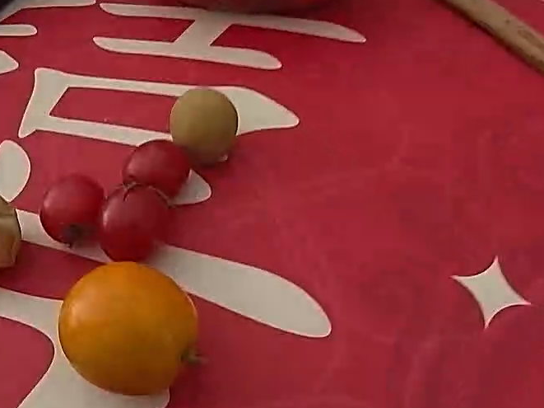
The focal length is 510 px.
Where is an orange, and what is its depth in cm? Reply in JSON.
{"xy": [125, 320], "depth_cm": 11.8}
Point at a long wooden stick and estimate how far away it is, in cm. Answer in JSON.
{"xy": [482, 11], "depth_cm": 23.9}
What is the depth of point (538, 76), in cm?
21.6
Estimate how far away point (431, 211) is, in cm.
16.8
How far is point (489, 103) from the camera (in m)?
0.202
